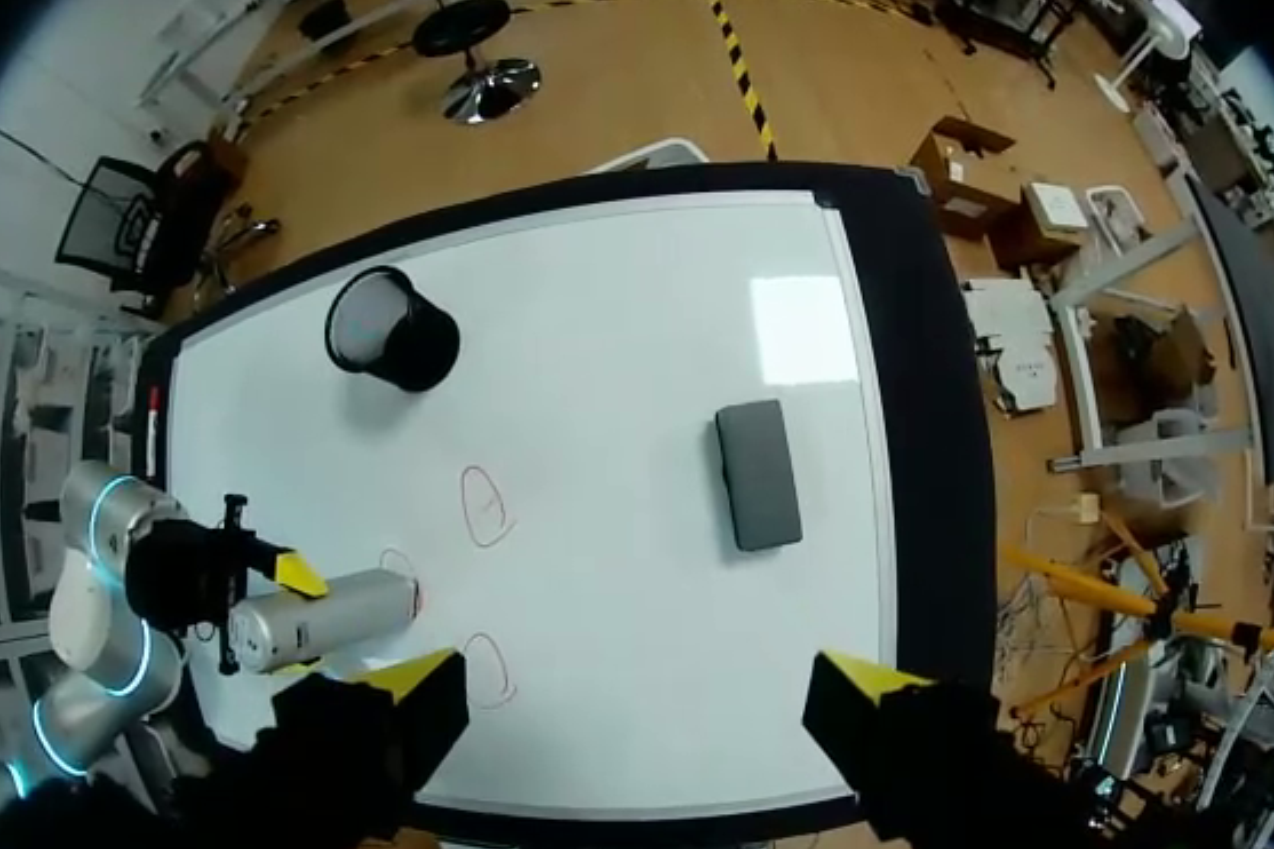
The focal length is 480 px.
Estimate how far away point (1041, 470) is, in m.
1.056
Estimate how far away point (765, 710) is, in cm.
37.8
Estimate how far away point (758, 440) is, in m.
0.350
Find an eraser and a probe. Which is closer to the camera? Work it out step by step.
Eraser: at (760, 474), depth ≈ 34.9 cm
Probe: at (323, 619), depth ≈ 27.3 cm
Depths: 27.3 < 34.9
Closer: probe
